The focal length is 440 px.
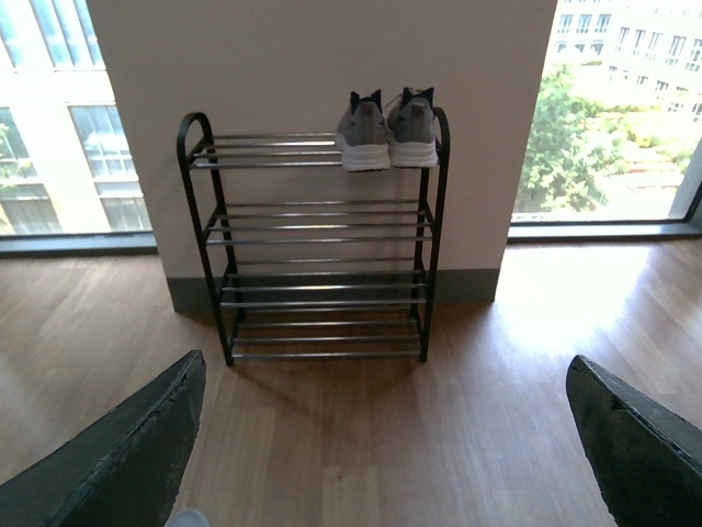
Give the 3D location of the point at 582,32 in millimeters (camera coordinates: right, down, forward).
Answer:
(651, -662, 1214)

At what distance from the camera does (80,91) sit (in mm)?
1216

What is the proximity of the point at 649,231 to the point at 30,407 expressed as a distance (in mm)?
1840

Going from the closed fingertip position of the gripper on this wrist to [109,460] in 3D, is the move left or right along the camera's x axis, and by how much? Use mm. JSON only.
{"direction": "left", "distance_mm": 45}

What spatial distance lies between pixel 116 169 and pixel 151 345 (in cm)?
62.6

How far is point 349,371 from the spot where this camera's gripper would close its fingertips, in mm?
904

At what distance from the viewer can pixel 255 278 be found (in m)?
1.15

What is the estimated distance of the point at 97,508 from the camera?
0.06 meters

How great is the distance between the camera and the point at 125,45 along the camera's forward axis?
2.736 ft

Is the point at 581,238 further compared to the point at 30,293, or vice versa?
the point at 581,238

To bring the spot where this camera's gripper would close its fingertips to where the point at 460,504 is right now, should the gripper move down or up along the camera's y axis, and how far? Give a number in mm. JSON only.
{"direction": "down", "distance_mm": 379}

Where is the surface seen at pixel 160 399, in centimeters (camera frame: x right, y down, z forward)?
(-3.5, 2.4, 8.0)

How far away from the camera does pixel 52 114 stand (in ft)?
4.10

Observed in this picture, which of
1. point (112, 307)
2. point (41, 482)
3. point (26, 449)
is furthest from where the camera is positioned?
point (112, 307)

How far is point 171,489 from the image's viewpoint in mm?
85

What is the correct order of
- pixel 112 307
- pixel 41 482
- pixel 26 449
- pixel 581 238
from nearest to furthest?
pixel 41 482 < pixel 26 449 < pixel 112 307 < pixel 581 238

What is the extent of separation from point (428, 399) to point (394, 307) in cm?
30.3

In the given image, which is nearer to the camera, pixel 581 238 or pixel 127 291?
pixel 127 291

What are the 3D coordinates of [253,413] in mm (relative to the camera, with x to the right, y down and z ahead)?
(-197, 294, 886)

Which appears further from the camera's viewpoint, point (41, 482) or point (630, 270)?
point (630, 270)

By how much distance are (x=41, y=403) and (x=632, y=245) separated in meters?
1.74

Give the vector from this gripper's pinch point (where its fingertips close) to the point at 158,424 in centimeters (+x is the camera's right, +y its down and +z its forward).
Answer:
(-4.2, 0.5, -2.3)

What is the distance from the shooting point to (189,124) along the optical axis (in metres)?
0.80

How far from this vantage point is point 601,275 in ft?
4.32

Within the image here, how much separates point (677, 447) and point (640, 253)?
5.370 ft

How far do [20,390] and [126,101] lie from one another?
2.139 ft

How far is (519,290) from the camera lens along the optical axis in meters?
1.25
